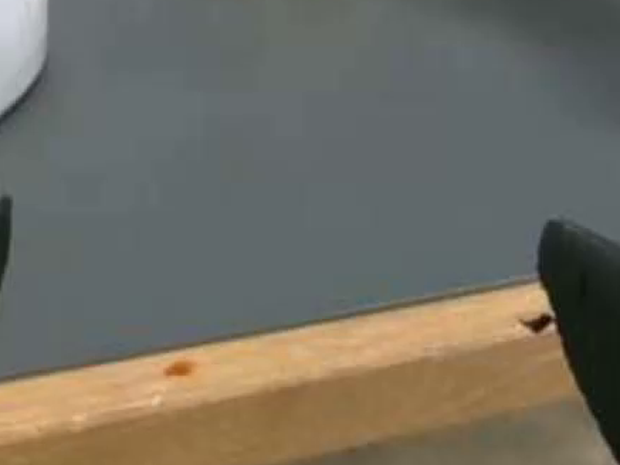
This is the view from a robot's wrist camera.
estimated 3D distance, point (600, 65) to point (504, 460):
100.0 cm
point (312, 424)–point (424, 160) distance:
10.3 cm
depth order point (212, 10) vs point (504, 460) - farther:
point (504, 460)
further back: point (600, 65) or point (312, 424):
point (600, 65)
front-most of point (424, 160), point (345, 244):
point (345, 244)
point (78, 289) distance to camera:
20.0 cm
point (345, 244)–point (78, 289) distance:
8.4 cm
